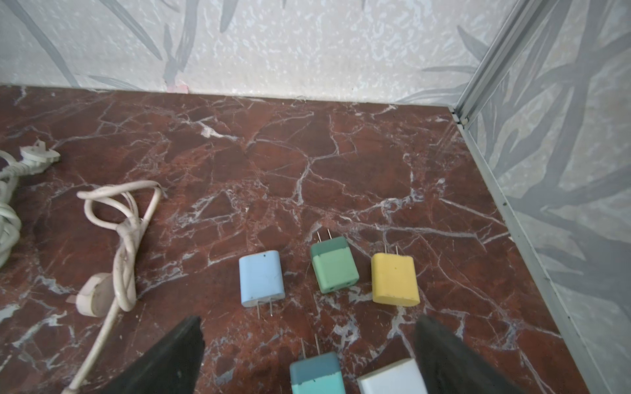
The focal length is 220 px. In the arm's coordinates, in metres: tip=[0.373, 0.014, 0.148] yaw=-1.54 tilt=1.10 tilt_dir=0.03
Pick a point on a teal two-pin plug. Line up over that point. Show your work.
Teal two-pin plug: pixel (315, 373)
Where the gripper would land: (308, 353)
Gap right in the picture ≈ 0.007 m
Gap up in the picture ≈ -0.015 m
Picture right, in the arm's axes = (cos(yaw), sin(yaw)) = (cos(-1.54), sin(-1.54)) = (0.031, -1.000)
Picture up, in the arm's axes = (-sin(yaw), cos(yaw)) = (1.000, 0.031)
Move = gap right · picture right + gap up · picture up = 0.007 · (0.031, -1.000) + (-0.015) · (1.000, 0.031) = (-0.015, -0.007) m
New position = tip + move = (0.373, 0.014) + (-0.015, -0.007) = (0.358, 0.007) m
Distance to move = √((-0.015)² + (-0.007)²) = 0.017 m
Already lined up (within 0.02 m)? 0.017 < 0.02, so yes
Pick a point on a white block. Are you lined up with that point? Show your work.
White block: pixel (392, 378)
Where the gripper would land: (308, 353)
Gap right in the picture ≈ 0.069 m
Gap up in the picture ≈ -0.017 m
Picture right, in the arm's axes = (cos(yaw), sin(yaw)) = (cos(-1.54), sin(-1.54)) = (0.031, -1.000)
Picture up, in the arm's axes = (-sin(yaw), cos(yaw)) = (1.000, 0.031)
Move = gap right · picture right + gap up · picture up = 0.069 · (0.031, -1.000) + (-0.017) · (1.000, 0.031) = (-0.015, -0.070) m
New position = tip + move = (0.373, 0.014) + (-0.015, -0.070) = (0.358, -0.056) m
Distance to move = √((-0.015)² + (-0.070)²) = 0.072 m
Lined up (within 0.02 m)? 0.072 ≥ 0.02, so no
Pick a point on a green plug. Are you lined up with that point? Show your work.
Green plug: pixel (334, 265)
Where the gripper would land: (308, 353)
Gap right in the picture ≈ 0.026 m
Gap up in the picture ≈ 0.069 m
Picture right, in the arm's axes = (cos(yaw), sin(yaw)) = (cos(-1.54), sin(-1.54)) = (0.031, -1.000)
Picture up, in the arm's axes = (-sin(yaw), cos(yaw)) = (1.000, 0.031)
Move = gap right · picture right + gap up · picture up = 0.026 · (0.031, -1.000) + 0.069 · (1.000, 0.031) = (0.070, -0.024) m
New position = tip + move = (0.373, 0.014) + (0.070, -0.024) = (0.443, -0.010) m
Distance to move = √(0.070² + (-0.024)²) = 0.074 m
Lined up (within 0.02 m)? 0.074 ≥ 0.02, so no
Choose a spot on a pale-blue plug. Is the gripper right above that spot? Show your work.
Pale-blue plug: pixel (261, 277)
Where the gripper would land: (308, 353)
Gap right in the picture ≈ -0.047 m
Gap up in the picture ≈ 0.056 m
Picture right, in the arm's axes = (cos(yaw), sin(yaw)) = (cos(-1.54), sin(-1.54)) = (0.031, -1.000)
Picture up, in the arm's axes = (-sin(yaw), cos(yaw)) = (1.000, 0.031)
Move = gap right · picture right + gap up · picture up = -0.047 · (0.031, -1.000) + 0.056 · (1.000, 0.031) = (0.055, 0.049) m
New position = tip + move = (0.373, 0.014) + (0.055, 0.049) = (0.428, 0.063) m
Distance to move = √(0.055² + 0.049²) = 0.074 m
Lined up (within 0.02 m)? 0.074 ≥ 0.02, so no
